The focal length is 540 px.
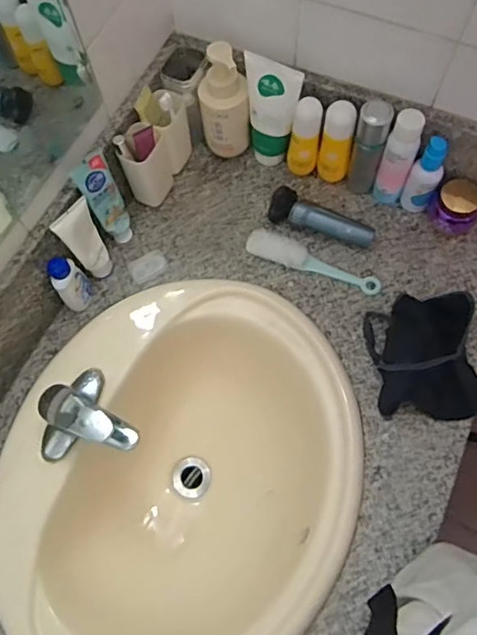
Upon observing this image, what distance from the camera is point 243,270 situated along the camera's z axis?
80.5cm

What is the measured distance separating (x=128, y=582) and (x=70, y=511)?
137mm

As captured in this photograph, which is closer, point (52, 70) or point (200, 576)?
point (200, 576)

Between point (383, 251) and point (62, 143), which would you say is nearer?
point (62, 143)

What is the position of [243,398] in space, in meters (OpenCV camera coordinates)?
(0.008, 0.120, 0.805)

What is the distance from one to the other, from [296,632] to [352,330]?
1.233 ft

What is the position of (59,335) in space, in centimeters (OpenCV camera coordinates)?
(-26.2, 2.5, 78.2)

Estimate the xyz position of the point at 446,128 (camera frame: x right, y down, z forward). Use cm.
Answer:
(27.6, -25.2, 70.3)

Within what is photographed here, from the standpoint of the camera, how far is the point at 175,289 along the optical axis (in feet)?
2.59

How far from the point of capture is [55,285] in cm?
72.4

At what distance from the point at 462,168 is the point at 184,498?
2.065ft

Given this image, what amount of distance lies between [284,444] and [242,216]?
35.2 centimetres

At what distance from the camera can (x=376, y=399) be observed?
2.386 ft

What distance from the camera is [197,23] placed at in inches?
29.29

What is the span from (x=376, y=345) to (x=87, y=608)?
20.31 inches

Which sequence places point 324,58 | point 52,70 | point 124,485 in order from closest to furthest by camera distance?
point 324,58 → point 124,485 → point 52,70

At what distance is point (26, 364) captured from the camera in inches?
30.18

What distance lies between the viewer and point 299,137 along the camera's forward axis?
78.8 centimetres

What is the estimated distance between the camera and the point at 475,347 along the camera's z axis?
73.8 centimetres

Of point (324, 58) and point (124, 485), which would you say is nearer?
point (324, 58)

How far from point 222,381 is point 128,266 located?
22.5 cm

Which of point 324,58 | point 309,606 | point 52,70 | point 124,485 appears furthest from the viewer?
point 52,70

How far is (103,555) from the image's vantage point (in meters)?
0.76
